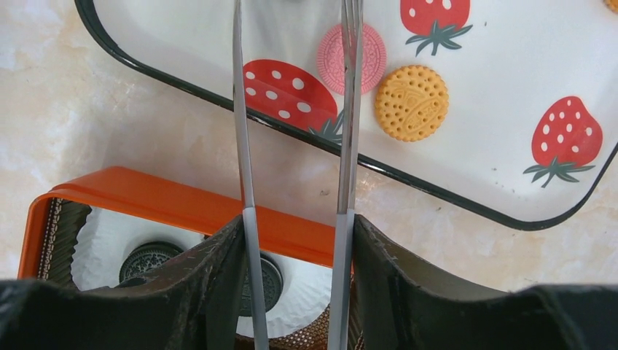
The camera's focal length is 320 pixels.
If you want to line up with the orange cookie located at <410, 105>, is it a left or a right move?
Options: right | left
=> right
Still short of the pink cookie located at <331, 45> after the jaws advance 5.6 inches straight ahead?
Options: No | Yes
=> No
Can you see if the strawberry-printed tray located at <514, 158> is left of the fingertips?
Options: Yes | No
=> No
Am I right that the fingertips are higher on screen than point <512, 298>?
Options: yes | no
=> yes
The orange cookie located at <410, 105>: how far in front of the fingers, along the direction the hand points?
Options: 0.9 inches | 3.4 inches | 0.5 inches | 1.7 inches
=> 3.4 inches
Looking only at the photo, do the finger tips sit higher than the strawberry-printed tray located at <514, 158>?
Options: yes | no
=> no
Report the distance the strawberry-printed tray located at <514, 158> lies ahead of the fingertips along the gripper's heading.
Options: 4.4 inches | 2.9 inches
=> 2.9 inches
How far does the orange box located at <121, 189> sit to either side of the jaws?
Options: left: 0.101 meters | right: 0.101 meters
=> left: 0.101 meters
